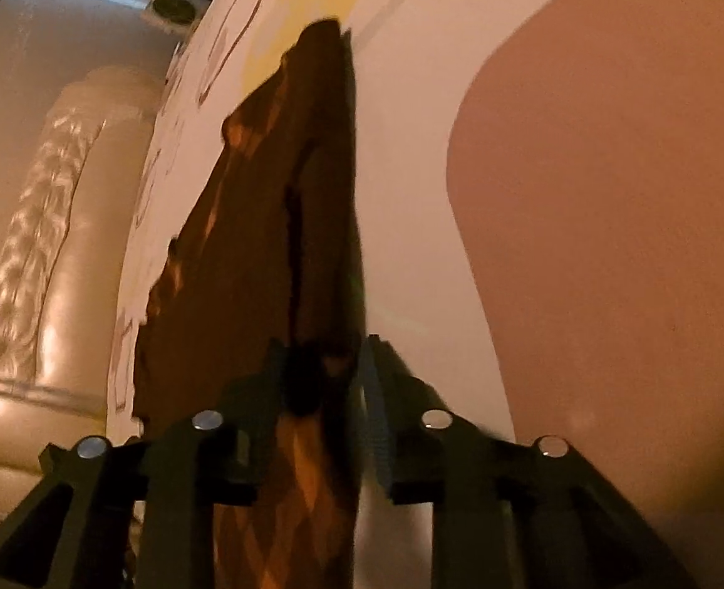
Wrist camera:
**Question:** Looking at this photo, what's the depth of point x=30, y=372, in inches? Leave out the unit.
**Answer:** 35.0

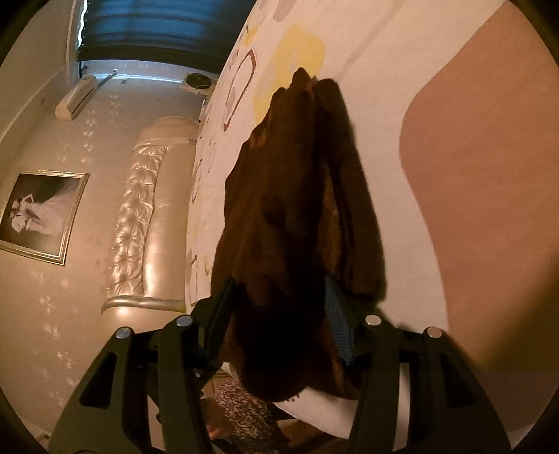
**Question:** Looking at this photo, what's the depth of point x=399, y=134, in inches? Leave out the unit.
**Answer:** 4.2

